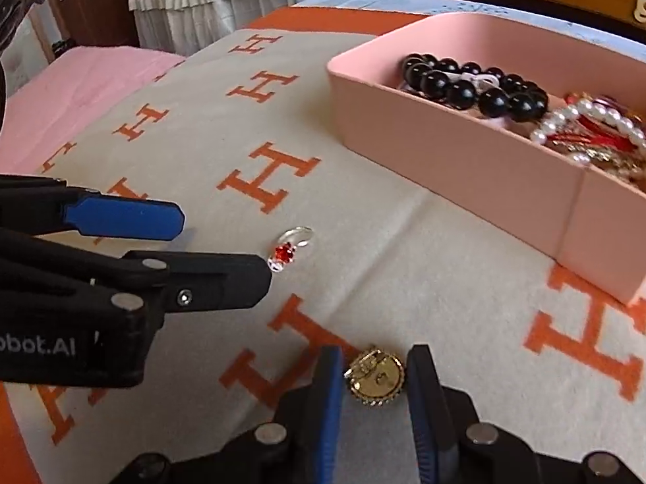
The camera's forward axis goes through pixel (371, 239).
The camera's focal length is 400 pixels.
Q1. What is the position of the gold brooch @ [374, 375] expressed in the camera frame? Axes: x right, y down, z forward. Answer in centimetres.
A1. (0.0, 4.0, 12.6)

